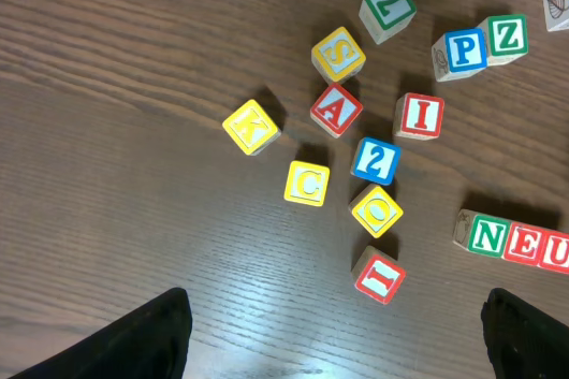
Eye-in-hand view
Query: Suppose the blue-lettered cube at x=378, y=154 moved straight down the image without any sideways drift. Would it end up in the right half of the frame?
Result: yes
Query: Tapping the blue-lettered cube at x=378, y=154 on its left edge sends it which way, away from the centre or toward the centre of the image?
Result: away from the centre
